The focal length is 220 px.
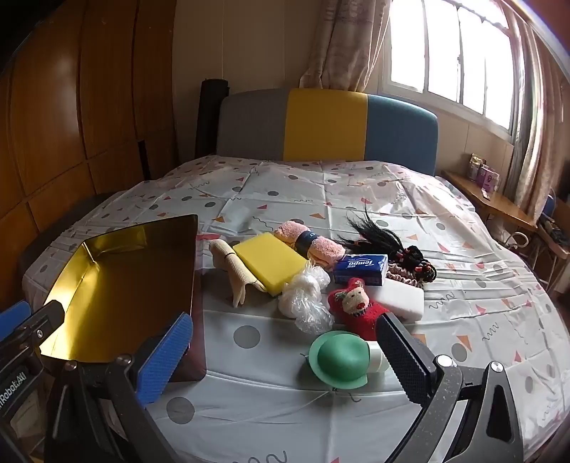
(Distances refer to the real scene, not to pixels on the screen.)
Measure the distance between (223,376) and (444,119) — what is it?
154.6 cm

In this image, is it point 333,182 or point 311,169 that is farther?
point 311,169

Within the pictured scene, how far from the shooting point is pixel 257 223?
17.56 inches

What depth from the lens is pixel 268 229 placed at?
0.433 meters

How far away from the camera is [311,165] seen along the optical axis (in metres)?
0.917

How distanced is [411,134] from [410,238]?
71.0cm

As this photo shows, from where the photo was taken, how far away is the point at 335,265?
1.052 feet

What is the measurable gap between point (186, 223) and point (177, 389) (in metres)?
0.282

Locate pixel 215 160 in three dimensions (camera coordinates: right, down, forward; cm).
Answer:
(-29.3, -38.5, 86.7)

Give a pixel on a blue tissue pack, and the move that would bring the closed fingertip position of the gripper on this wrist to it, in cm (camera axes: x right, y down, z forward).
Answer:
[361, 270], offset (10.6, -0.7, 15.9)

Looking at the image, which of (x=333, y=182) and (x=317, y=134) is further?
(x=317, y=134)

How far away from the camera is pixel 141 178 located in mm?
1112

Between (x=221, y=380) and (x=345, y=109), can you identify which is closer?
(x=221, y=380)

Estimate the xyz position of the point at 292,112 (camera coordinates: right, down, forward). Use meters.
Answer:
(0.043, -0.651, 0.899)

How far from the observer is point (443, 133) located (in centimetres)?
92.9

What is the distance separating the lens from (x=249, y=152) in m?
1.020

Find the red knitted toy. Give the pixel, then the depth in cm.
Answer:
(356,306), 24.0 cm

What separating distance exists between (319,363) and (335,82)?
1.215m

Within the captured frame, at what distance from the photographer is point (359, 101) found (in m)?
0.809
